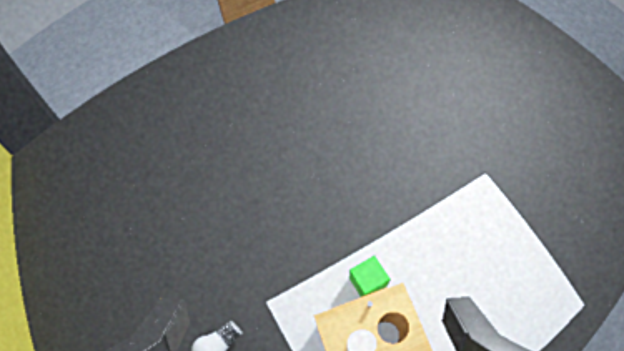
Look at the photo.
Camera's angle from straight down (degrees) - 33°
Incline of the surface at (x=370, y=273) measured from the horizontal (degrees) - 0°
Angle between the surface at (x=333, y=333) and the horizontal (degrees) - 0°
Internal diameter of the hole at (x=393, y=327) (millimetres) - 38 mm
